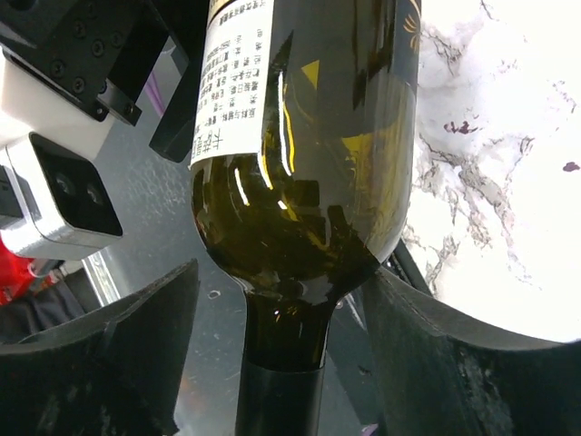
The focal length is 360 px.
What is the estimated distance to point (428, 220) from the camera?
1.047 ft

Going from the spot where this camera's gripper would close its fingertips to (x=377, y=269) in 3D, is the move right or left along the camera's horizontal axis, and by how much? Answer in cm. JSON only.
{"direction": "right", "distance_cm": 3.3}

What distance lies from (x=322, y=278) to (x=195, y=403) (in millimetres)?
585

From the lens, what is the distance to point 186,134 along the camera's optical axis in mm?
176

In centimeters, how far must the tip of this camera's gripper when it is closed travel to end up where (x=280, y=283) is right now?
4.6

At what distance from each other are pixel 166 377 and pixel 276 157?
72mm

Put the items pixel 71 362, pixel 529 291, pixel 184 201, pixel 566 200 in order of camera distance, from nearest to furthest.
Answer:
pixel 71 362 → pixel 566 200 → pixel 529 291 → pixel 184 201

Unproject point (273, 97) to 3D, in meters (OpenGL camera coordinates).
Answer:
(-0.005, 0.032, -0.094)

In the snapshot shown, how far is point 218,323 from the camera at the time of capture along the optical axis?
0.511 meters

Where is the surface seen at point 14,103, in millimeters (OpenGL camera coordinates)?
(-93, 39, -116)

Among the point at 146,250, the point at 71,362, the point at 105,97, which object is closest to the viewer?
the point at 71,362

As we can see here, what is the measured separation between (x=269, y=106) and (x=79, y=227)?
84mm

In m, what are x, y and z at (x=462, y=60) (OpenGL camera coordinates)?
(0.135, 0.128, -0.281)

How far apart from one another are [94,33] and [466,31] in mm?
269

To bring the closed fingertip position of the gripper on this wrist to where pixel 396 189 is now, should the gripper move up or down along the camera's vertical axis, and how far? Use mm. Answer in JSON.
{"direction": "up", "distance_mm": 29}

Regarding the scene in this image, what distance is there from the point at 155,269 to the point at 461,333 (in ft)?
1.876

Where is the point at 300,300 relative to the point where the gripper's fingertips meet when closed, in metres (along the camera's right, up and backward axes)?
(0.008, -0.004, 0.043)

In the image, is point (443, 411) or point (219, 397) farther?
point (219, 397)

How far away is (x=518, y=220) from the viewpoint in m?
0.280

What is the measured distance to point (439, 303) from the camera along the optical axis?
3.74 inches

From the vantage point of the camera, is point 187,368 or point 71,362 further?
point 187,368

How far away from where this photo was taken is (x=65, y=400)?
2.37 inches

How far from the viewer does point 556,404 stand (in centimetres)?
4.1

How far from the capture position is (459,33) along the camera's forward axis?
0.278m

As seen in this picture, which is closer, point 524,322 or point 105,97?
point 105,97

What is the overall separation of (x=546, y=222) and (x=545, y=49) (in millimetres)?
126

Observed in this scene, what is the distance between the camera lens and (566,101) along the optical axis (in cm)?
24.9
